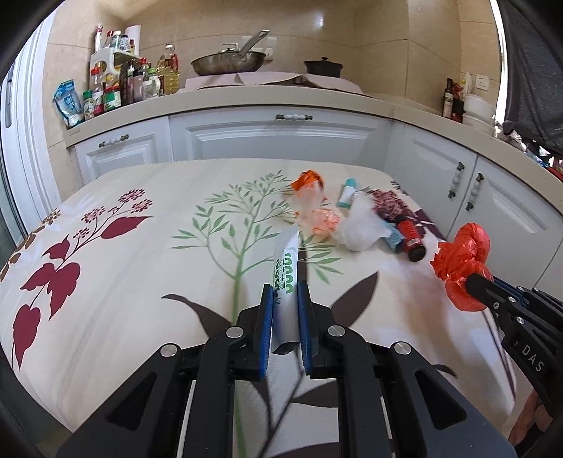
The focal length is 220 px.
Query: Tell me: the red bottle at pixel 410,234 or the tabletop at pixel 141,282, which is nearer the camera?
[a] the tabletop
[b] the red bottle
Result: a
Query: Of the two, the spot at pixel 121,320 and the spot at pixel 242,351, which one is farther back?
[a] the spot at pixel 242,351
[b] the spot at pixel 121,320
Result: b
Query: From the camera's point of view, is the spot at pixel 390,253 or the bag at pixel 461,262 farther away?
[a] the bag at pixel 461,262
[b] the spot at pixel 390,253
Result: b
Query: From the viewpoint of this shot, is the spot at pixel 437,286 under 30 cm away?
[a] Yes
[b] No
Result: a
